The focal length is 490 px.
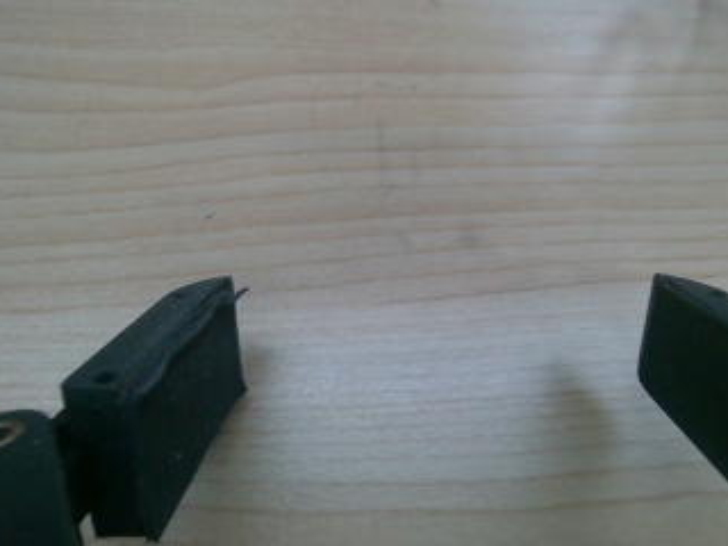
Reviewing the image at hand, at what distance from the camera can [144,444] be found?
62mm

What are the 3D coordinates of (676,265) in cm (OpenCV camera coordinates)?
(8.3, -0.2, 12.6)

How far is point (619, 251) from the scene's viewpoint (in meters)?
0.127

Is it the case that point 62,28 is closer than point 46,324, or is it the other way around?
point 46,324

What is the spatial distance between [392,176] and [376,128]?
1.7 centimetres

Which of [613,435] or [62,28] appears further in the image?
[62,28]

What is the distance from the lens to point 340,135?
0.139 m

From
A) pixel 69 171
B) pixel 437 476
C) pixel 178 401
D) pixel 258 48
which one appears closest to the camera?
pixel 178 401

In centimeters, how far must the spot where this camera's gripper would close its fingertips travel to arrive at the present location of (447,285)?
1.1

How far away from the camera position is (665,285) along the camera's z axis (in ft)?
0.276

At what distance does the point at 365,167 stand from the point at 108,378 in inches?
3.54

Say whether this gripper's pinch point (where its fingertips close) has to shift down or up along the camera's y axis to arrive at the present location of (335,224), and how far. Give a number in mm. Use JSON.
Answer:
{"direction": "up", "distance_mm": 19}

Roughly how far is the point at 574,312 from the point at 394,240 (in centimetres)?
4.8

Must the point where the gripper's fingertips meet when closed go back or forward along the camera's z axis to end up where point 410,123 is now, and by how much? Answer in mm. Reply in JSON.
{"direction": "forward", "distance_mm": 31}

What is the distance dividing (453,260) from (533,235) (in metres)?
0.023

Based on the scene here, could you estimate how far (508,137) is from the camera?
0.142 m

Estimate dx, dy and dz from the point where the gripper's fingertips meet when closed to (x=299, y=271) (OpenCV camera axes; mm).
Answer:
(-32, -7, 10)

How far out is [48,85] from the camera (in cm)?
14.3

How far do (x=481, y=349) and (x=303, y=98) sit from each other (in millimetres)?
88

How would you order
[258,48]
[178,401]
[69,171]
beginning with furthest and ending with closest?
1. [258,48]
2. [69,171]
3. [178,401]

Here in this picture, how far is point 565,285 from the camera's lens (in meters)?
0.123

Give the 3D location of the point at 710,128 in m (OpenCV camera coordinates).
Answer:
(0.108, -0.045, 0.147)

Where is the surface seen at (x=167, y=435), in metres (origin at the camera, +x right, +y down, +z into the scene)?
(-0.026, 0.022, 0.067)

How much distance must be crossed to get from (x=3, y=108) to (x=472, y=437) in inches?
5.92

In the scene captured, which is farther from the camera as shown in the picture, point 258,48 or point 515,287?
point 258,48

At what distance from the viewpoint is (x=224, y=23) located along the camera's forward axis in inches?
6.19

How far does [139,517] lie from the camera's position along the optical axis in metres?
0.063
